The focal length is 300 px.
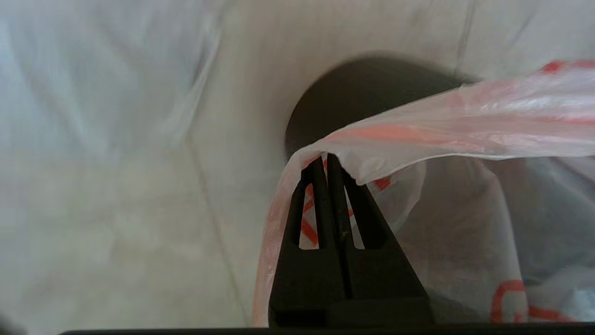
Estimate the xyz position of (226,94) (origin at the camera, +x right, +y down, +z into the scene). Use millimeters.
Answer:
(-71, -77, 303)

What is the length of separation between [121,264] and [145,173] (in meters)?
0.15

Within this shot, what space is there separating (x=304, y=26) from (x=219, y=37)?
0.08 metres

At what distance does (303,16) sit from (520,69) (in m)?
0.28

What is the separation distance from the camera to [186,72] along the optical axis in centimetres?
29.9

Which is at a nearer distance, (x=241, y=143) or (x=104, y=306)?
(x=241, y=143)

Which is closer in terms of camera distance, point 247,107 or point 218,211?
point 247,107

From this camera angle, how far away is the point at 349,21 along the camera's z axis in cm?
28.9

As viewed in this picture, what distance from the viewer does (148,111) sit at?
1.022 ft

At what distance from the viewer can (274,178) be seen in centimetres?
37.1

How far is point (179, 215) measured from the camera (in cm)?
37.1

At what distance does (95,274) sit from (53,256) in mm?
55

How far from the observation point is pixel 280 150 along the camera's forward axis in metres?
0.35

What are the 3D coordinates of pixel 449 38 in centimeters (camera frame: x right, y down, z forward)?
(16.4, -14.1, 31.9)

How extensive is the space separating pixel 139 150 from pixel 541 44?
1.526ft

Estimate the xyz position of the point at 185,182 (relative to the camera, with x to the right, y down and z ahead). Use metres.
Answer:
(-0.129, 0.013, 0.348)

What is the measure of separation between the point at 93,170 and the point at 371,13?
0.33 meters

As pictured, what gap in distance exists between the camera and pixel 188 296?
455 mm

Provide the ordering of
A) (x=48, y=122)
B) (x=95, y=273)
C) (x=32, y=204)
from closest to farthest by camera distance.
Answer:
(x=48, y=122) → (x=32, y=204) → (x=95, y=273)

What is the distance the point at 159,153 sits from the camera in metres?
0.32

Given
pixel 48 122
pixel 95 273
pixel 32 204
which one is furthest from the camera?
pixel 95 273

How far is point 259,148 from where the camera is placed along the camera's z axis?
0.34 meters
